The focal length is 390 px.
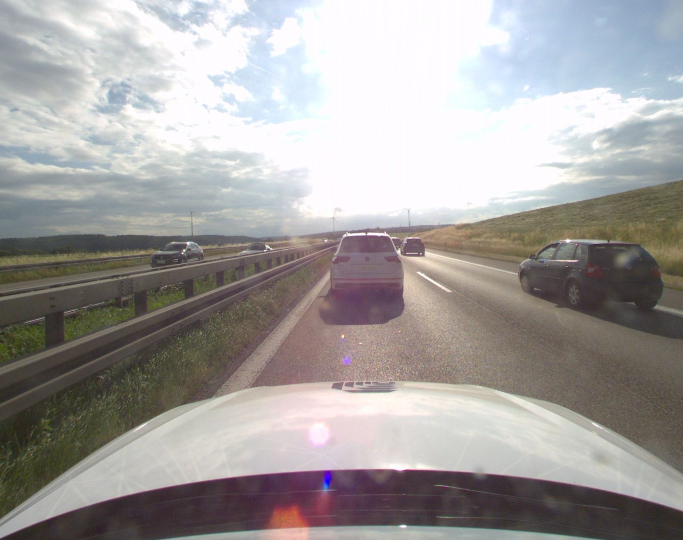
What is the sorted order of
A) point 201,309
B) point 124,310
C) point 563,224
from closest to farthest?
point 201,309 → point 124,310 → point 563,224

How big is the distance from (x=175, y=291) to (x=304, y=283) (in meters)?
4.33

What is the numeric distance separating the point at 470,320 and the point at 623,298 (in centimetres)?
295

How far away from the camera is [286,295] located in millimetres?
9537

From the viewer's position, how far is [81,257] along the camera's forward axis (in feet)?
77.2

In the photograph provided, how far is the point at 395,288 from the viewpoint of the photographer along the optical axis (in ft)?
29.6

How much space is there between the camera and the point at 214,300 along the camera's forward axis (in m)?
6.26

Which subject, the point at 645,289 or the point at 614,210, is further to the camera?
the point at 614,210

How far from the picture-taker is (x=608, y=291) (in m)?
7.16

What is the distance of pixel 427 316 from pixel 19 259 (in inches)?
846

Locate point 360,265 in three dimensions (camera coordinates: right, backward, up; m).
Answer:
(0.45, -9.06, 0.11)

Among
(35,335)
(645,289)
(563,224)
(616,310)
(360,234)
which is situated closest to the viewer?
(35,335)

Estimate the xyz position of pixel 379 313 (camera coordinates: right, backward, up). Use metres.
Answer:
(0.79, -8.16, -0.87)

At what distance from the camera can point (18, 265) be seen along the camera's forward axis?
19.2m

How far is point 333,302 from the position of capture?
357 inches

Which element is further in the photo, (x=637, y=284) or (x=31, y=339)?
(x=637, y=284)

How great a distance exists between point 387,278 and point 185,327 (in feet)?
17.0

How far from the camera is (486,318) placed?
23.2 ft

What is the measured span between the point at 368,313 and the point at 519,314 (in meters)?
2.90

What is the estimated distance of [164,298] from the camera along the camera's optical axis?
7830 mm

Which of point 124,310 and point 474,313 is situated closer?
point 124,310

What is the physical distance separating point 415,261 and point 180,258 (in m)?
14.4

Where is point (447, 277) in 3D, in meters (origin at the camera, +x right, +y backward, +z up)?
(3.92, -14.23, -0.26)
